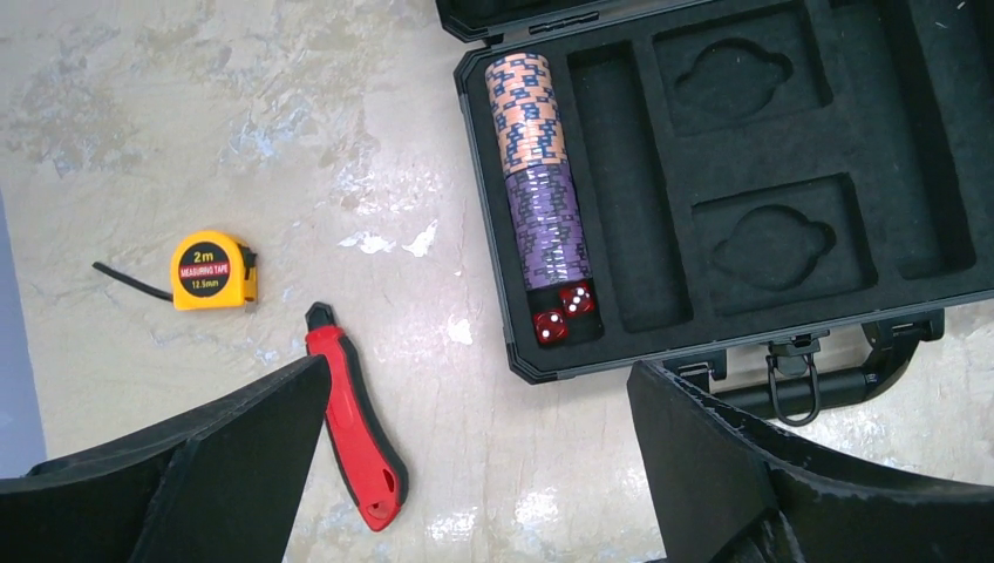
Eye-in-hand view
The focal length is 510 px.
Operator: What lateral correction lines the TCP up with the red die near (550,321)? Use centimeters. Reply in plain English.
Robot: Laterally, the red die near (550,321) lies away from the gripper tips by 3.6cm to the right.
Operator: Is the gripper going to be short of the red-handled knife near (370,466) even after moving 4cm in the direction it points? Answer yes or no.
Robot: Yes.
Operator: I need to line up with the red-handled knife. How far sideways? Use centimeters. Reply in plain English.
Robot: The lateral move that lines the hand up with the red-handled knife is 8.2cm to the left.
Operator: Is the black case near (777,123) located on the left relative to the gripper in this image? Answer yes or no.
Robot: No.
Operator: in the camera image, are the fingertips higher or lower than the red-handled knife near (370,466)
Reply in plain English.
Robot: In the camera image, the fingertips appear higher than the red-handled knife near (370,466).
